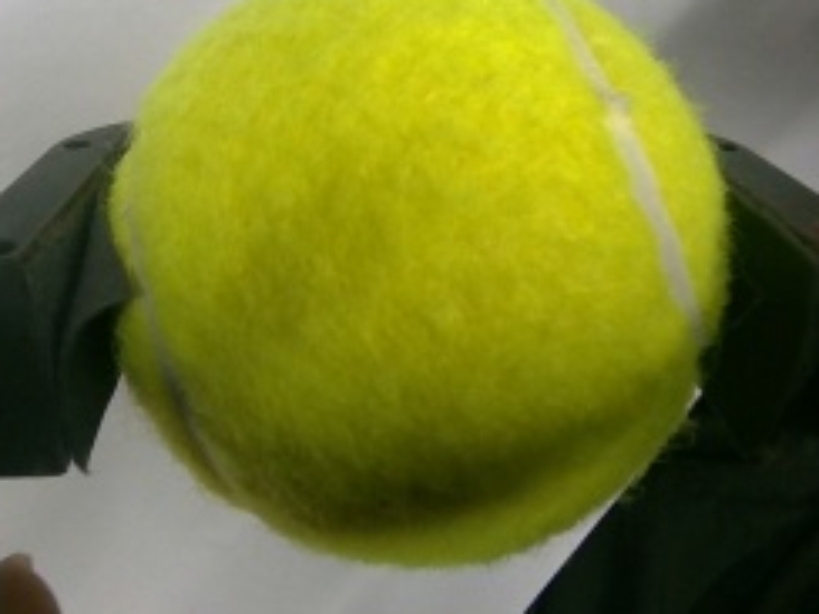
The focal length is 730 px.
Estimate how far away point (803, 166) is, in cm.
20.7
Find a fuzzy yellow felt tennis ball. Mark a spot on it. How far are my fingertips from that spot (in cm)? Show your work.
Where the fingertips would meet: at (391, 187), depth ≈ 10.8 cm
Fuzzy yellow felt tennis ball: at (414, 253), depth ≈ 5.2 cm
Ahead = object depth − fingertip depth = 5.2 − 10.8 = -5.6 cm
Right of the fingertips ≈ -0.1 cm
Down from the fingertips ≈ 0.7 cm
Straight-line distance = √(ahead² + right² + down²) = √((-5.6)² + (-0.1)² + 0.7²) = 5.6 cm
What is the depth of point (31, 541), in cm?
15.4
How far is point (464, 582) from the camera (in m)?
0.187
